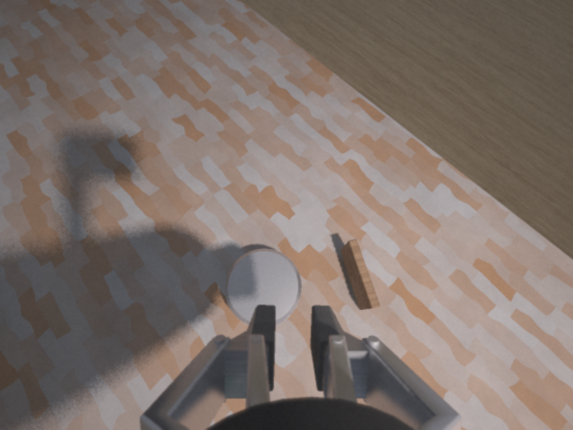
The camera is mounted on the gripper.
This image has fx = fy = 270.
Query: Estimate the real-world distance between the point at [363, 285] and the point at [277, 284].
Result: Approx. 3.7 inches
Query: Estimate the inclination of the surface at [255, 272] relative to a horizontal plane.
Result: Approx. 0°
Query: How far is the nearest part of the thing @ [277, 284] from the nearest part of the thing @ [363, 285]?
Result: Approx. 2.4 inches
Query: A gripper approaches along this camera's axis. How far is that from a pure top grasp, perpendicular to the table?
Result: Approx. 21°
